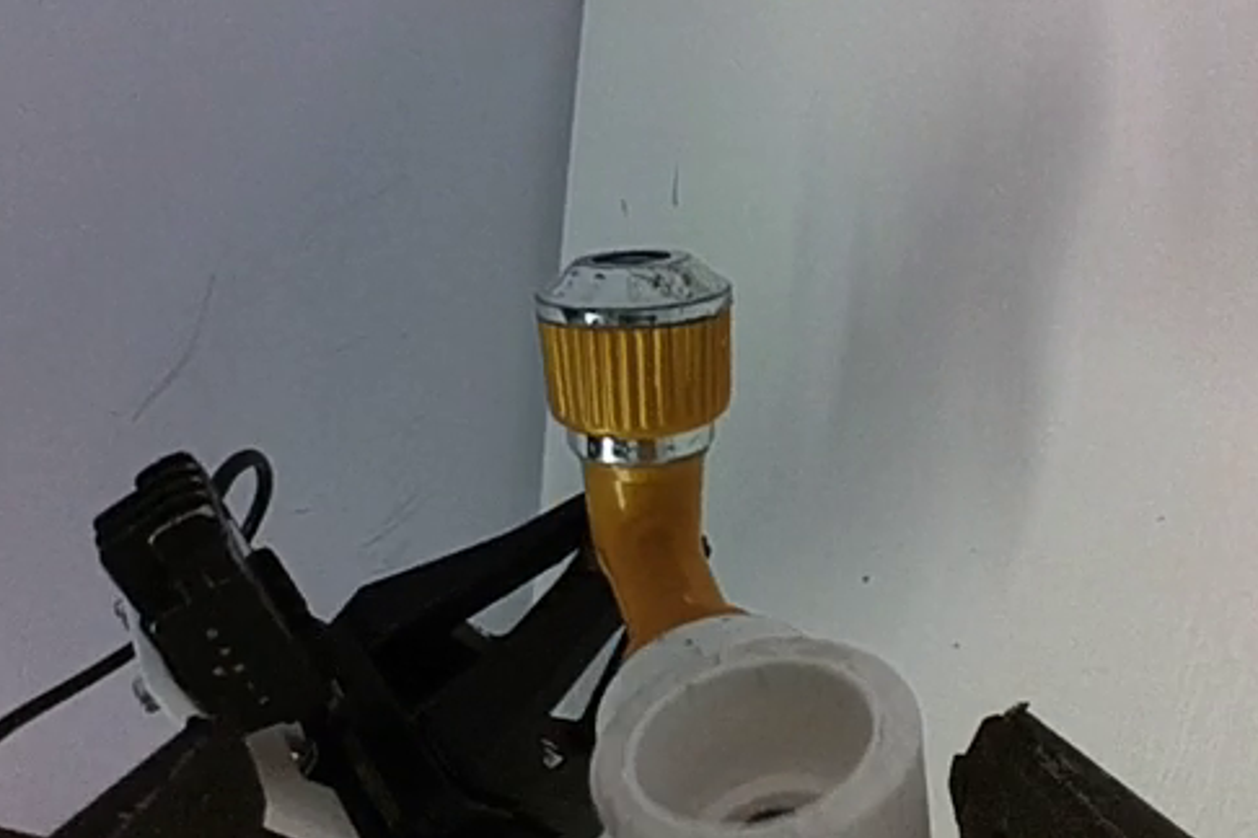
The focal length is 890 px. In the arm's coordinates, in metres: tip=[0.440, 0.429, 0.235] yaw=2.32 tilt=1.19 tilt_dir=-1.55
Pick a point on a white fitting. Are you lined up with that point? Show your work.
White fitting: at (762, 748)
Going straight down, the gripper lands at: (846, 730)
Gap right in the image ≈ -0.010 m
Gap up in the image ≈ -0.003 m
Image right, in the arm's axes = (cos(yaw), sin(yaw)) = (cos(2.32), sin(2.32)) = (-0.681, 0.732)
Image up, in the arm's axes = (-sin(yaw), cos(yaw)) = (-0.732, -0.681)
Move = gap right × image right + gap up × image up = -0.010 × (-0.681, 0.732) + (-0.003) × (-0.732, -0.681) = (0.009, -0.005) m
Goal = tip + move = (0.440, 0.429) + (0.009, -0.005) = (0.449, 0.424) m
Distance to move = √(0.009² + (-0.005)²) = 0.010 m
Lined up (within 0.02 m)? 0.010 < 0.02, so yes
